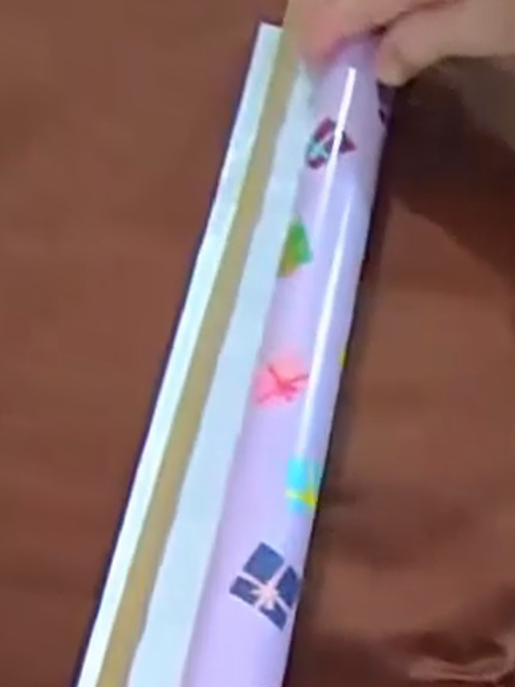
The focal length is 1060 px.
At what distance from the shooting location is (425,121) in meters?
0.46

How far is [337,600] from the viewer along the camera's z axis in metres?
0.35

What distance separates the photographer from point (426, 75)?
453 mm

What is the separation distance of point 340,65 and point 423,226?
0.08 metres

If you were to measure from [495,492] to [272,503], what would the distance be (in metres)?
0.10

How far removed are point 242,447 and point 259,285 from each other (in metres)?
0.08

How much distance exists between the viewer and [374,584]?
361 millimetres

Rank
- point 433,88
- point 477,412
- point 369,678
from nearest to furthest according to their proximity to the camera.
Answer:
point 369,678, point 477,412, point 433,88

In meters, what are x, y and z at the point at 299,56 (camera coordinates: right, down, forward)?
(0.019, -0.126, 0.479)

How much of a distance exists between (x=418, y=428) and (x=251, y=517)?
3.43 inches

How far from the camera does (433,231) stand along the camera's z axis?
443 mm

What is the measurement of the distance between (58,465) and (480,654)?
0.17 metres

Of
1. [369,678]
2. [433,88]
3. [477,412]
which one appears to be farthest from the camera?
[433,88]

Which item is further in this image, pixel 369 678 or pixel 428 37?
pixel 428 37

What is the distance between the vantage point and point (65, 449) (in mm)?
415

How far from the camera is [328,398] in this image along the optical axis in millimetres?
374

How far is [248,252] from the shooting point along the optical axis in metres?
0.45

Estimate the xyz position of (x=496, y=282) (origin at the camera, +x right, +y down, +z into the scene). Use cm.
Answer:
(10.0, -2.5, 44.5)

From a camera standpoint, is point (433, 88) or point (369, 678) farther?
point (433, 88)

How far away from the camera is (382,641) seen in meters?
0.35

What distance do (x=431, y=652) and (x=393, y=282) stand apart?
14.8 centimetres

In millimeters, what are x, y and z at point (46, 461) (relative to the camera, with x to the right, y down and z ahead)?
(-81, 46, 411)
